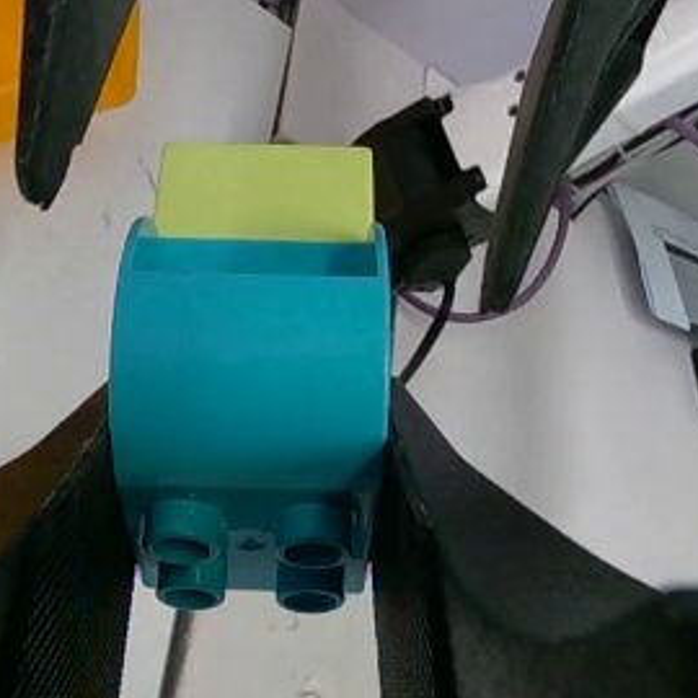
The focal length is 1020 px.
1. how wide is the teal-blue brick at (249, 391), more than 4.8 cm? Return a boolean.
false
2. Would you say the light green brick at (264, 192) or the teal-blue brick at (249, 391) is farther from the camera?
light green brick
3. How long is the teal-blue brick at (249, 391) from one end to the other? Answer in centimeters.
4.6
